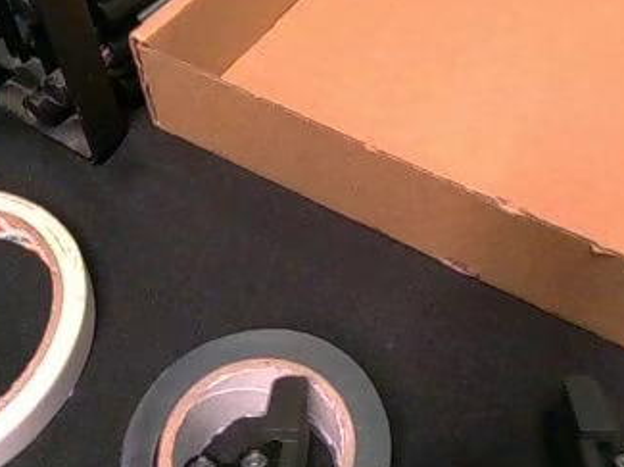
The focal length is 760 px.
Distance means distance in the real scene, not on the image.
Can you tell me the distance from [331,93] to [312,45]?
2.8cm

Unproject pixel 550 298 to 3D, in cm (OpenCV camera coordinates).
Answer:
(6.8, 1.9, 21.2)

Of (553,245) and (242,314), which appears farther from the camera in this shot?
(242,314)

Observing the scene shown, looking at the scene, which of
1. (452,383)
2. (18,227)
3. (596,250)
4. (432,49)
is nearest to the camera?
(596,250)

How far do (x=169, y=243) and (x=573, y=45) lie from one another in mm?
172

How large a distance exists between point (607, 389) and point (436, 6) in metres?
0.172

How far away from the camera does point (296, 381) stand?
18.9 centimetres

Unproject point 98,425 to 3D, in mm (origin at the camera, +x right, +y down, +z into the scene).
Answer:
(-54, 49, 207)

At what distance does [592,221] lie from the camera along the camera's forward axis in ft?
0.772

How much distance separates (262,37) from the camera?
29.5cm

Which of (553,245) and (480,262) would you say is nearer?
(553,245)

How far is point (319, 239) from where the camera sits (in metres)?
0.239

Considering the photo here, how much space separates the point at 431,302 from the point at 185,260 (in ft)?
0.247

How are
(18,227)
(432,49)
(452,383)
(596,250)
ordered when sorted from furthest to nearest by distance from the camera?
(432,49) → (18,227) → (452,383) → (596,250)

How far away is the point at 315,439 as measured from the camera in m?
0.196

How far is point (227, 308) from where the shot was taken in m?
0.226

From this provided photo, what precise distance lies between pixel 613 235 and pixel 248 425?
126 mm

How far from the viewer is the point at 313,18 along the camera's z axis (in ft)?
0.988

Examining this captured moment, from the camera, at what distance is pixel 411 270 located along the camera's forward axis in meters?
0.230

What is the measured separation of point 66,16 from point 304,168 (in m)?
0.080

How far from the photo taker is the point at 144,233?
9.58 inches

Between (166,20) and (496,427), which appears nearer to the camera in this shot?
(496,427)

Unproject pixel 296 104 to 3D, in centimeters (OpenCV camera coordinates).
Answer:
(-0.5, -4.7, 27.3)
